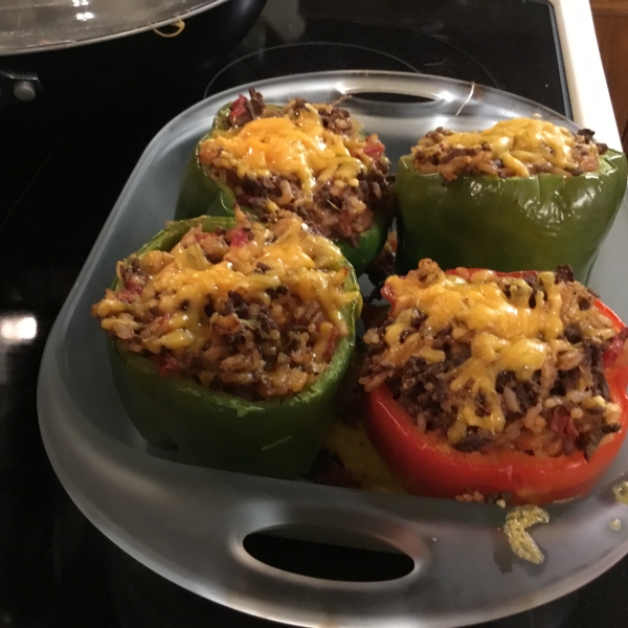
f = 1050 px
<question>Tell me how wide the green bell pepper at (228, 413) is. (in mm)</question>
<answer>I'd say 89 mm.</answer>
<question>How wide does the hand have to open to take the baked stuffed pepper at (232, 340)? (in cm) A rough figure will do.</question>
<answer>Probably around 9 cm.</answer>
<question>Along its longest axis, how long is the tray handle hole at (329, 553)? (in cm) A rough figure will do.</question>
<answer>It measures roughly 6 cm.</answer>
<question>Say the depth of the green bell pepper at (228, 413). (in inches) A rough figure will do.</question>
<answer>14 in from the camera.</answer>
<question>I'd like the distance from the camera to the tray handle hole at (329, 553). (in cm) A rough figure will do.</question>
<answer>It's about 39 cm away.</answer>
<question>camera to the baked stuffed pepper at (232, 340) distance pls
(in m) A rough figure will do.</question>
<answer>Estimated at 0.36 m.</answer>
